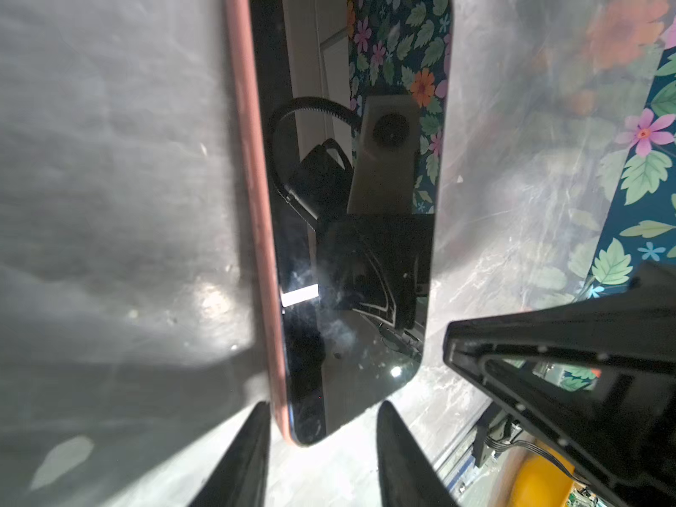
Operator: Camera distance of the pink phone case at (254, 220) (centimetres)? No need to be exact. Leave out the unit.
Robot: 8
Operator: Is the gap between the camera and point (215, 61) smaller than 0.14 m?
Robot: Yes
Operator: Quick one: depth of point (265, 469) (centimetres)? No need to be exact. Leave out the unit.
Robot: 8
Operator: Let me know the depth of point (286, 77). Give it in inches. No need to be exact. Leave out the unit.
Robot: 3
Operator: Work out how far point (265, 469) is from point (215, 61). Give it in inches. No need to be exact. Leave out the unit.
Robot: 4
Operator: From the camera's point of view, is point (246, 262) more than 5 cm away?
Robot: Yes
